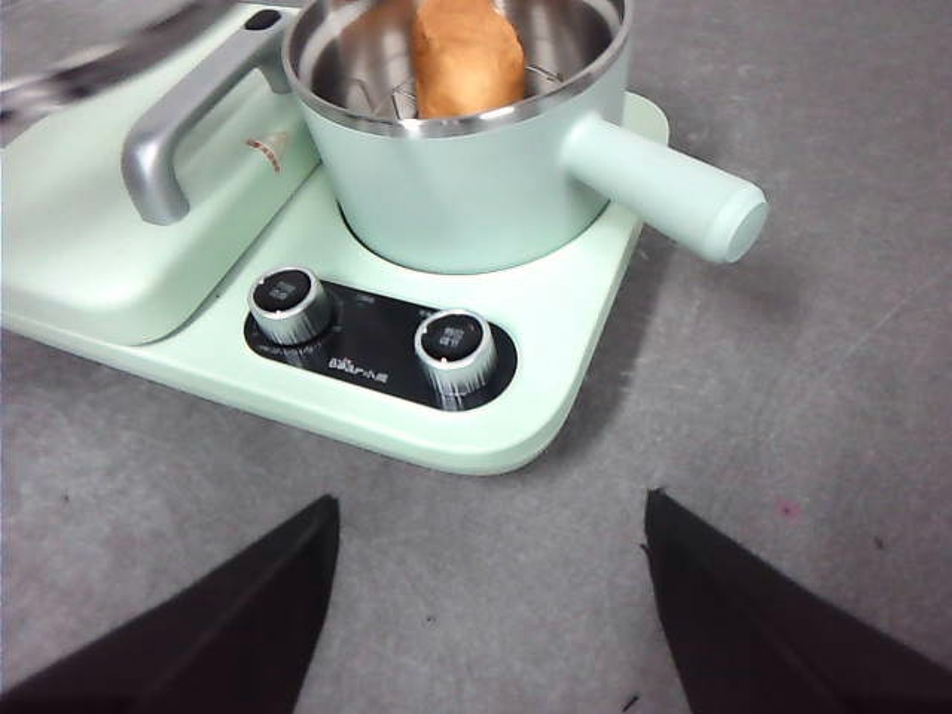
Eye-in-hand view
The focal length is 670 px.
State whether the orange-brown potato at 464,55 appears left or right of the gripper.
Left

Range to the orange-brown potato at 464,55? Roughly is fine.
29 centimeters

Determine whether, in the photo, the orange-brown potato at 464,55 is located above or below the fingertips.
Above

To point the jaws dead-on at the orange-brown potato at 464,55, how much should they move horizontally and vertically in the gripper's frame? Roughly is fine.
1 centimeter to the left, 9 centimeters up

